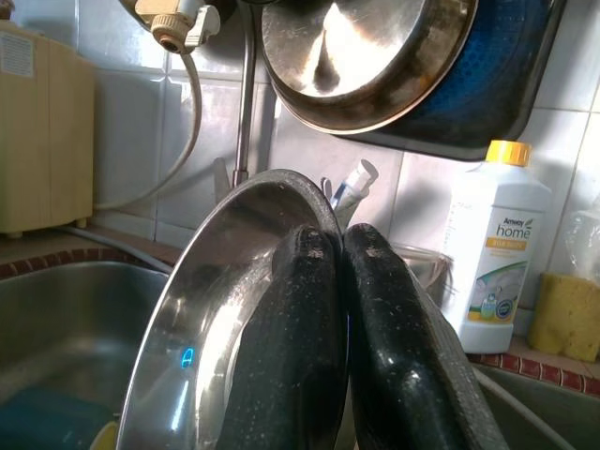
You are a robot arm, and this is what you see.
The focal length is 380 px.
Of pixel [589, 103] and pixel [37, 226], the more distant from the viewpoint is pixel [37, 226].
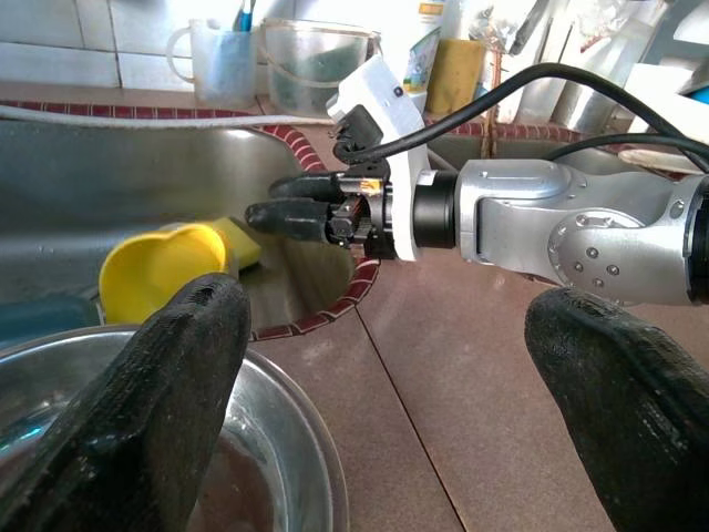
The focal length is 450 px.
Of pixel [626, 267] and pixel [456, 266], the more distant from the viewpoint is pixel [456, 266].
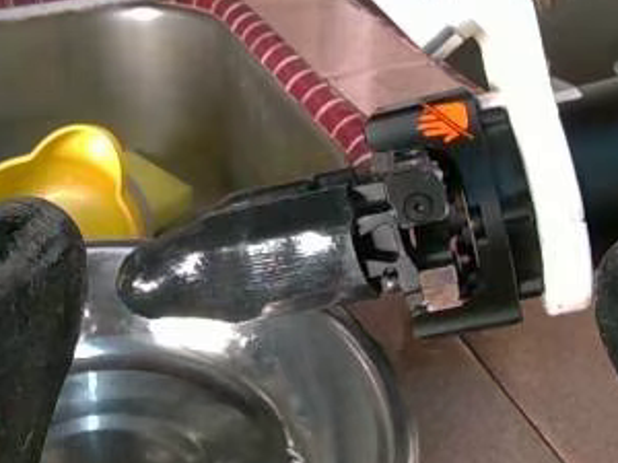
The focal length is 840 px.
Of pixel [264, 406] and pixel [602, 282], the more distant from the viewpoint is pixel [264, 406].
